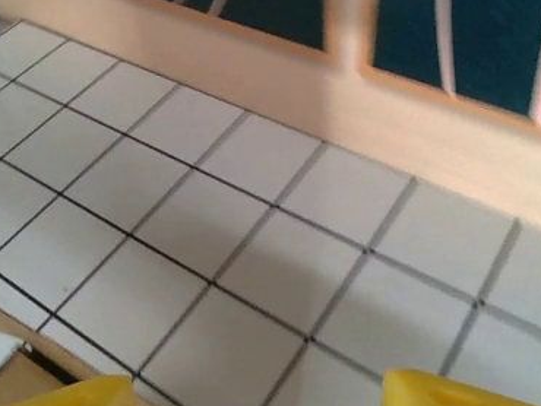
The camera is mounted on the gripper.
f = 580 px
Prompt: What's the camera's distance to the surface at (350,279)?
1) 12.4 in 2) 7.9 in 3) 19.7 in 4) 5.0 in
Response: 3)

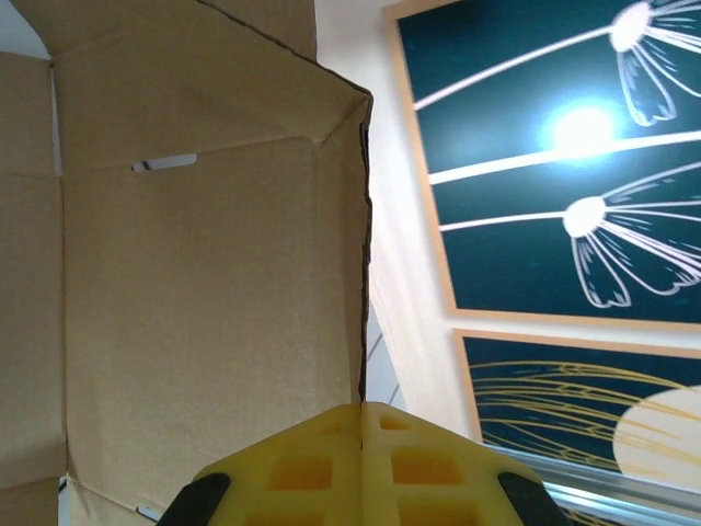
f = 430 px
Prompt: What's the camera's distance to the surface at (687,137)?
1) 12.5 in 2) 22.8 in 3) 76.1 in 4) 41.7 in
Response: 1)

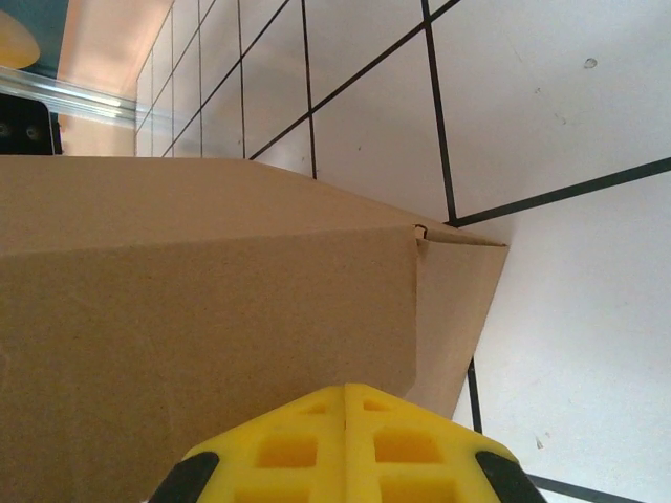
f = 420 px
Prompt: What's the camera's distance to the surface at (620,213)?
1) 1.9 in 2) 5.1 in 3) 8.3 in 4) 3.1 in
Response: 2)

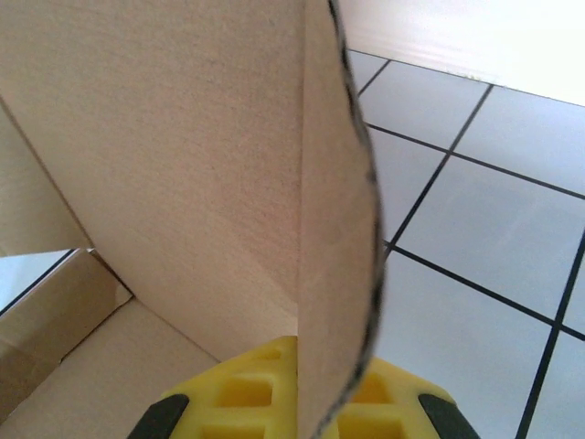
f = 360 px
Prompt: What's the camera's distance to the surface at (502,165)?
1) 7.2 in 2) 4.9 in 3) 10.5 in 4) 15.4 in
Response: 3)

